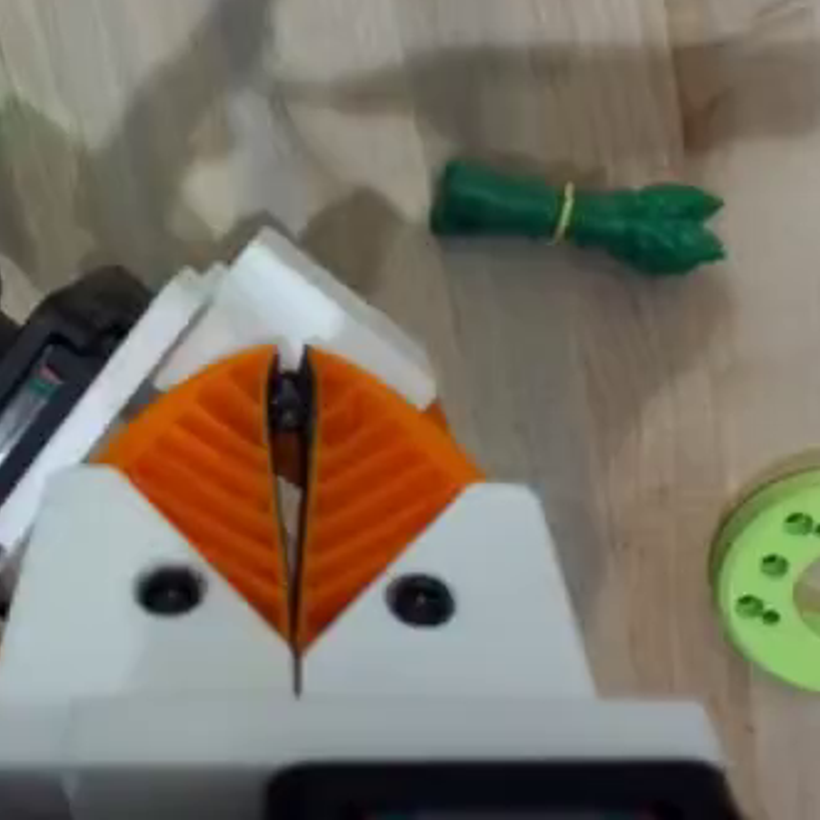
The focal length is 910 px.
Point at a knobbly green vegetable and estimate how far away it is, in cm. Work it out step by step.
Pixel: (580, 216)
Edge pixels: (435, 201), (717, 235)
Size in the image = √((717 − 435)² + (235 − 201)²) = 284 px
Actual size ≈ 9.8 cm
Depth = focal length × actual size / size in the image = 910 × 9.8 / 284 = 31.4 cm
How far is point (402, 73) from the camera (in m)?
0.343
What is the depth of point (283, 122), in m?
0.356
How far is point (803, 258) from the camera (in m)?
0.334
